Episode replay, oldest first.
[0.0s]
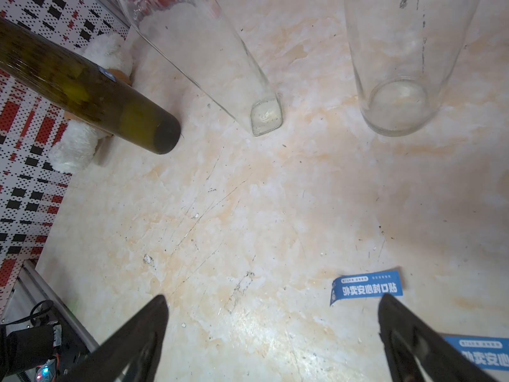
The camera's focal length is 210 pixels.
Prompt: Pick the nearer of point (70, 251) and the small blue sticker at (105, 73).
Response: the small blue sticker at (105, 73)

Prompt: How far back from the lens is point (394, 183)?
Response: 21.6 centimeters

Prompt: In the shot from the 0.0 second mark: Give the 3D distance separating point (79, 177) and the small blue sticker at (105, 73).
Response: 39.3 centimeters

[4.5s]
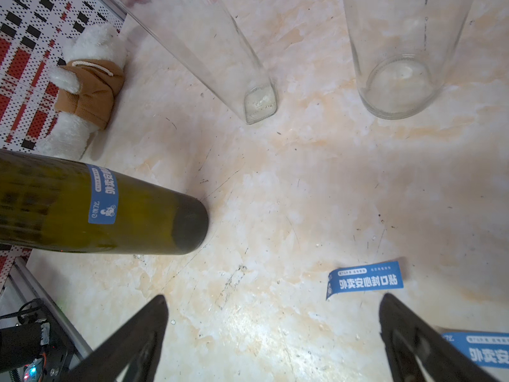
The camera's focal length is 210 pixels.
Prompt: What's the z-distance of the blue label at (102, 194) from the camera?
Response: 19.8 centimeters

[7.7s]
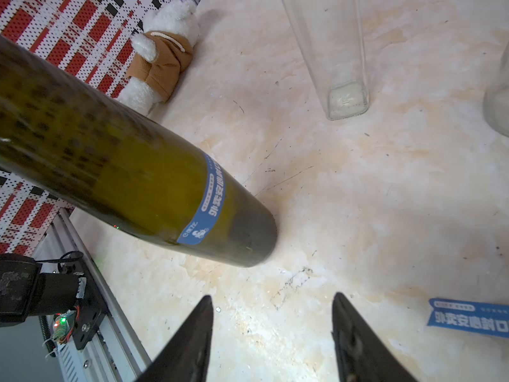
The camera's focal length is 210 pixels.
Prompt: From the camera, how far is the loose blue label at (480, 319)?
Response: 15.5 centimeters

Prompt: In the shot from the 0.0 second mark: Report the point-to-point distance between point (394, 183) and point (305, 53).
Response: 21.9 centimeters

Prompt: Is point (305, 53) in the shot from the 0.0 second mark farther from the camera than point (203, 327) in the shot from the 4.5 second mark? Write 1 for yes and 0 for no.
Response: 1

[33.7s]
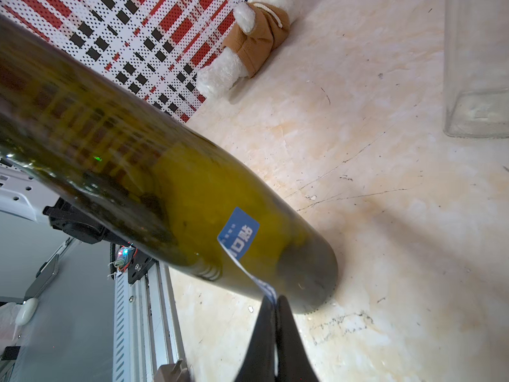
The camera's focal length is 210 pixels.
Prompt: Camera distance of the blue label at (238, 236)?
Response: 11.5 centimeters

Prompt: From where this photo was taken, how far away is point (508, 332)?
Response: 13.1 centimeters

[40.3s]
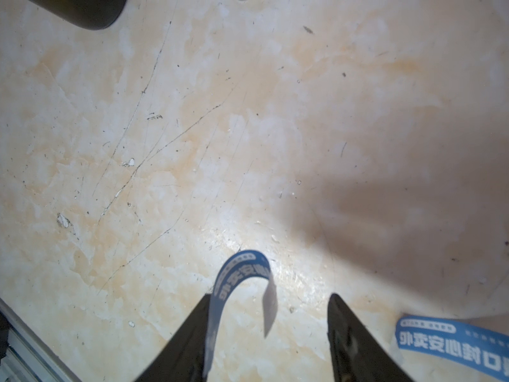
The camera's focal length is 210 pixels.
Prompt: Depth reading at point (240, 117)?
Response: 15.2 centimeters

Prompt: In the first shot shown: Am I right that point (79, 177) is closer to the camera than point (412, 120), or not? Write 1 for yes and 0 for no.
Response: 0

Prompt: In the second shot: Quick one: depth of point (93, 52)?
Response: 48.6 centimeters

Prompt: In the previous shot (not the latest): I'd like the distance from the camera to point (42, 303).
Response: 66.5 centimeters

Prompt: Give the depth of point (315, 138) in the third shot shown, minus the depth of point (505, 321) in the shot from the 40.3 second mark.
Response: 18.3 centimeters

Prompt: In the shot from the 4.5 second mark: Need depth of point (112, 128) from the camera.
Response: 52.6 centimeters

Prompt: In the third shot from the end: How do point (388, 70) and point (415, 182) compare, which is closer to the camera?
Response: point (415, 182)

